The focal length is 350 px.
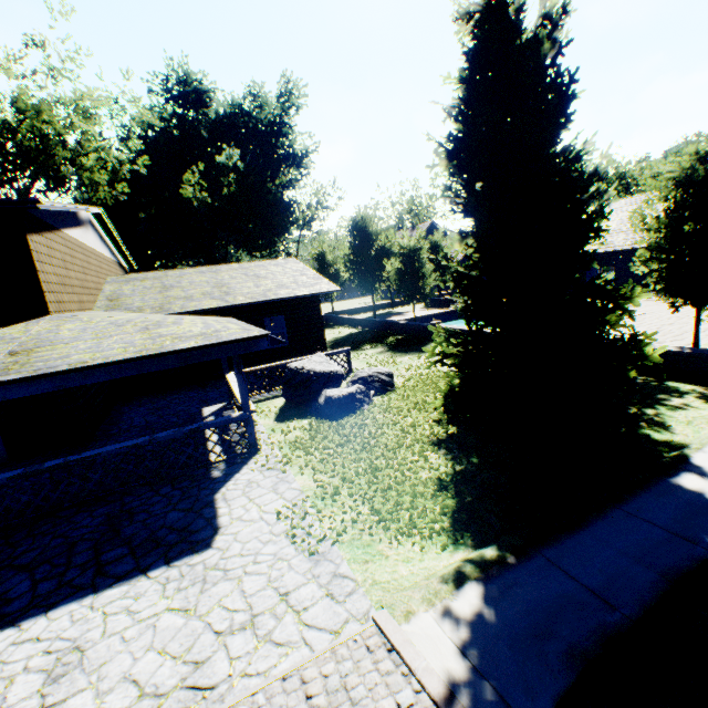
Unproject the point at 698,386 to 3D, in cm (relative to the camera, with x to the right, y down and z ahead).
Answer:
(905, 86, 930)

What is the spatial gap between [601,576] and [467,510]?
6.23 ft

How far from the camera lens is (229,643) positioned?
13.4ft

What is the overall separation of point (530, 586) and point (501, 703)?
136cm

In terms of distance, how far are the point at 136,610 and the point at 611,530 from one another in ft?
21.3

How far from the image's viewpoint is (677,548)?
4445 millimetres

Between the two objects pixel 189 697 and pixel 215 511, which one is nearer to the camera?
pixel 189 697

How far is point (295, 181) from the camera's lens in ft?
191

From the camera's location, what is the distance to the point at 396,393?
1170 centimetres

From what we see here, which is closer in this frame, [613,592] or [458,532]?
[613,592]

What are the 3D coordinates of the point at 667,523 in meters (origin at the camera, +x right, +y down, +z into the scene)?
(4.29, 2.32, 4.84)

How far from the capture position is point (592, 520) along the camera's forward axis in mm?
5078

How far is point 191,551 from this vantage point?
566 centimetres

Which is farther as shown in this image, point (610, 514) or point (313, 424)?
point (313, 424)

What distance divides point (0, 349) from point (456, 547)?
9.89 meters

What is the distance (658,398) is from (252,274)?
714 inches

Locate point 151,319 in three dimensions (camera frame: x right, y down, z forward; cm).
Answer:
(-622, -107, 1084)

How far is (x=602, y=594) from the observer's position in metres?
3.97

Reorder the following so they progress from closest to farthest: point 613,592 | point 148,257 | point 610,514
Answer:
point 613,592
point 610,514
point 148,257

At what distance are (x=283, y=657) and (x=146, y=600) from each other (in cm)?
230

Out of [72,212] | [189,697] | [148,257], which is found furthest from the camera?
[148,257]

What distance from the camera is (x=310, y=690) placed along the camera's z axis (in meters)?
3.48

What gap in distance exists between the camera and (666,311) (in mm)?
19359
